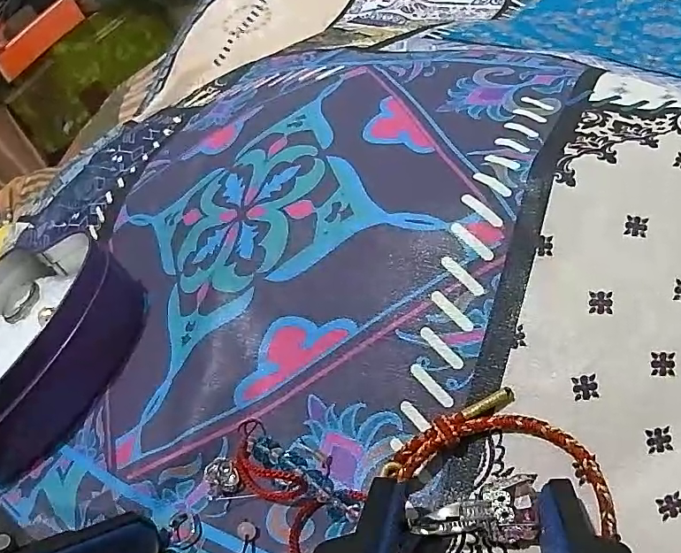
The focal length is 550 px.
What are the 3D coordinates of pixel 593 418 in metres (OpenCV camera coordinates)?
(0.059, 0.033, 0.116)

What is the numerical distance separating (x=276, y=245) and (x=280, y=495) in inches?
3.15

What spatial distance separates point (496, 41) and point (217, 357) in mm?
244

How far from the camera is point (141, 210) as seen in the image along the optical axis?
0.805 ft

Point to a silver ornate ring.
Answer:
(471, 511)

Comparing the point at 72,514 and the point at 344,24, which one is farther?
the point at 344,24

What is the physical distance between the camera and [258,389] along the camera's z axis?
0.158m

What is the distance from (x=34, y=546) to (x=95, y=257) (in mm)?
103

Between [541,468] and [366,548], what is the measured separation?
0.052m

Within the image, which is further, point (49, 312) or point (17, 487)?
point (49, 312)

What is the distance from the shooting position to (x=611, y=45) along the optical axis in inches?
11.94

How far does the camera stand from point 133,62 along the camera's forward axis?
5.062 feet

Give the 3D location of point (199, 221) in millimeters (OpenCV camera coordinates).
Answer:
(-57, -23, 215)

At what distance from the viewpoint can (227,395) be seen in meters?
0.162

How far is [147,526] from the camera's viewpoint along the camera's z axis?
5.54 inches

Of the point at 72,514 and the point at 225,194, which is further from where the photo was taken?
the point at 225,194

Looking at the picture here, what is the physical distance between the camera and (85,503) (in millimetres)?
156

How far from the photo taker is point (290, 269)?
17.2cm

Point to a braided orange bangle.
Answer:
(507, 437)
